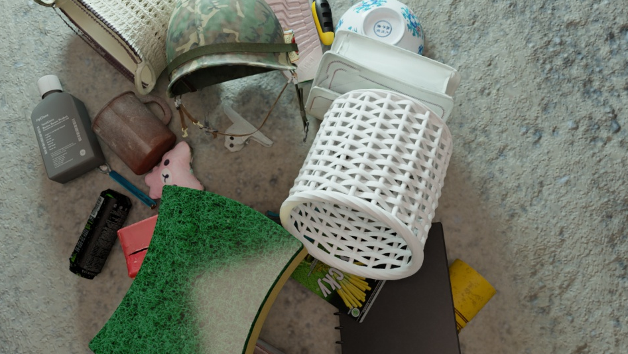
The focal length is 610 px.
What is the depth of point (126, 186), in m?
0.966
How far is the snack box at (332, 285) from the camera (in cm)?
89.2
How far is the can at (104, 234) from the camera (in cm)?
95.4
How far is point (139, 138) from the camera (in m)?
0.917
